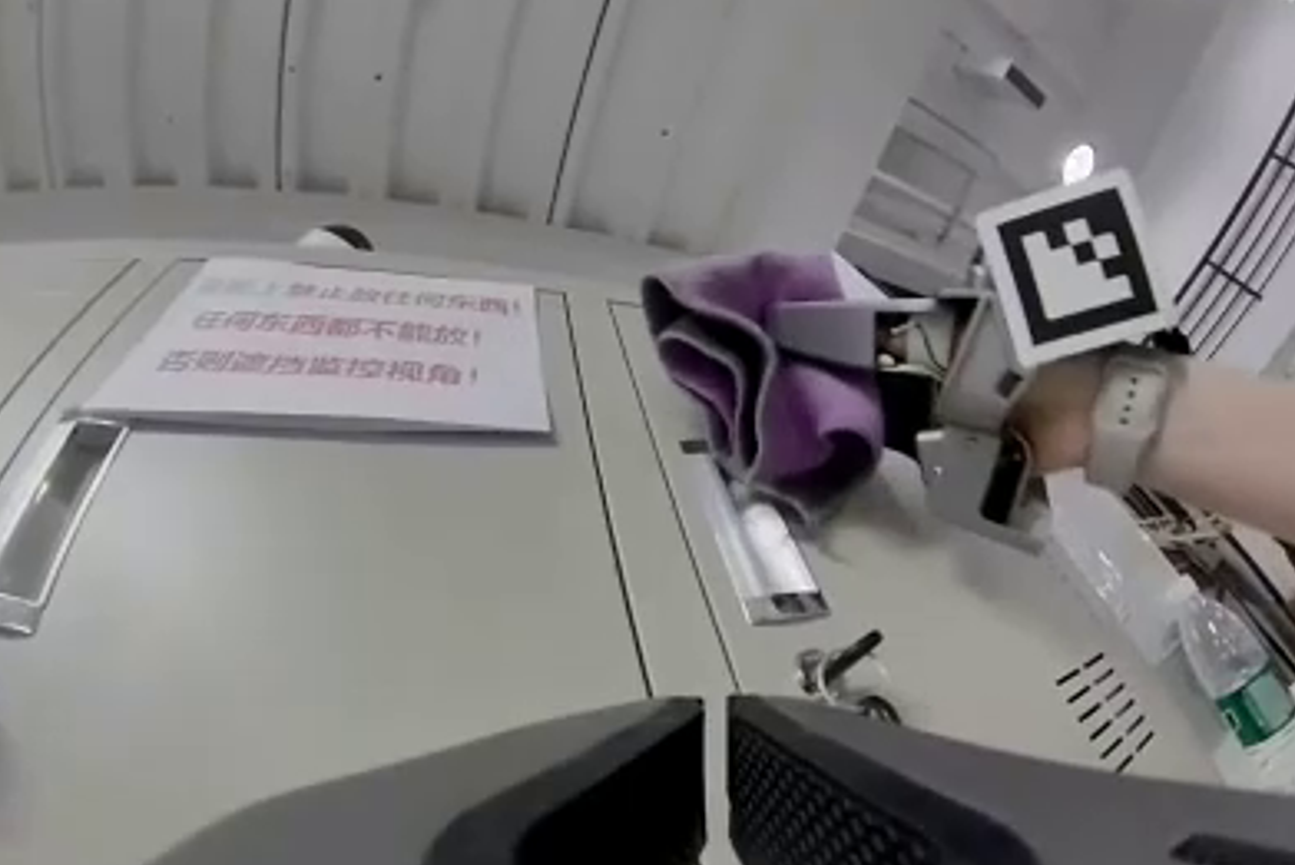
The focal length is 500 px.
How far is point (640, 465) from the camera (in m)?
0.24
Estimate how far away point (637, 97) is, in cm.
114.9
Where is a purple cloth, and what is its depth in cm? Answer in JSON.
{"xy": [796, 425], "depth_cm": 23.5}
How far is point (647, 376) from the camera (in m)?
0.29
